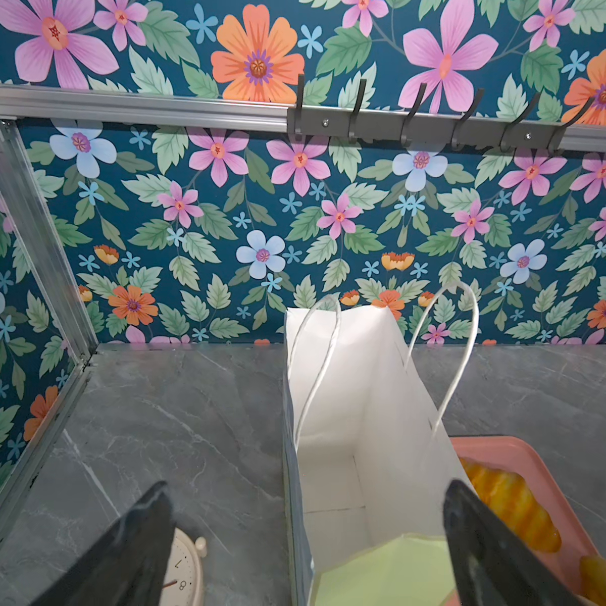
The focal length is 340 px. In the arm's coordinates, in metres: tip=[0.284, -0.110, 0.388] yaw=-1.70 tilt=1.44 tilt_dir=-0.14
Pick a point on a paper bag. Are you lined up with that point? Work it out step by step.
Paper bag: at (360, 399)
Spot straight below the gripper: below the image
Gap right in the image: about 0.086 m
Gap up in the image: about 0.244 m
Image right, in the arm's axes = (cos(yaw), sin(yaw)) = (cos(-1.70), sin(-1.70)) = (-0.129, -0.992)
Image up, in the arm's axes = (-sin(yaw), cos(yaw)) = (0.992, -0.129)
Move = gap right * image right + gap up * image up = 0.086 * (-0.129, -0.992) + 0.244 * (0.992, -0.129) = (0.231, -0.117) m
Target = tip + move = (0.284, -0.110) + (0.231, -0.117) = (0.515, -0.227) m
Distance to move = sqrt(0.231^2 + (-0.117)^2) = 0.259 m
Lined up (within 0.02 m)? 0.259 >= 0.02, so no
